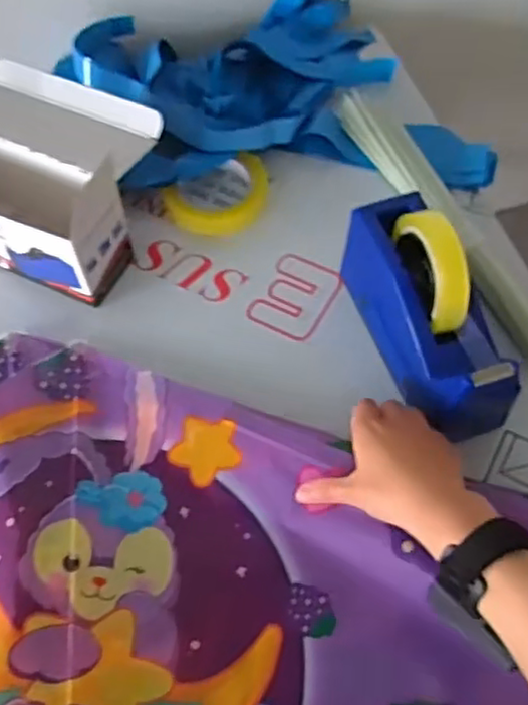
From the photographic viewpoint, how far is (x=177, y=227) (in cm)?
73.5

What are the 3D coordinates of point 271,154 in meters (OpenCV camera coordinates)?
(0.007, -0.222, 0.775)

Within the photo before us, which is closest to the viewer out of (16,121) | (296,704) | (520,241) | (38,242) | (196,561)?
(296,704)

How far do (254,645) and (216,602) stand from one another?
43 millimetres

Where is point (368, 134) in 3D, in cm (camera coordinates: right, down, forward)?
(11.5, -24.1, 77.5)

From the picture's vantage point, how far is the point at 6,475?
1.831 ft

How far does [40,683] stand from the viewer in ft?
1.549

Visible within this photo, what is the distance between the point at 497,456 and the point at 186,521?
0.894 ft

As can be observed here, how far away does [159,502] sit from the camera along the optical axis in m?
0.569

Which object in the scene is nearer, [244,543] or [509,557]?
[509,557]

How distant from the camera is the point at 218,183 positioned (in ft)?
2.483

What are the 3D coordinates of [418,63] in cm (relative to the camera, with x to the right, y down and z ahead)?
(45.3, -85.5, 209.6)

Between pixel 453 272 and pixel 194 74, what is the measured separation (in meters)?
0.433

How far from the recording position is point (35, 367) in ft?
2.055

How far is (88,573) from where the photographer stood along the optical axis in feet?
1.728

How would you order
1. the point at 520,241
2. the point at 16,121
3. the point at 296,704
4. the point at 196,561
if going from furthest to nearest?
1. the point at 520,241
2. the point at 16,121
3. the point at 196,561
4. the point at 296,704

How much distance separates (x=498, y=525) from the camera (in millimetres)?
416

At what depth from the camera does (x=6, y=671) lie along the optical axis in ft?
1.545

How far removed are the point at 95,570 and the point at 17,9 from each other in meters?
0.965

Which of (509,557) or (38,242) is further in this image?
(38,242)

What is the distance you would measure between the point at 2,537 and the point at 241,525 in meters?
0.193

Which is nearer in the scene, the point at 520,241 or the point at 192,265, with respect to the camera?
the point at 192,265

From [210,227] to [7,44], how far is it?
0.647 metres
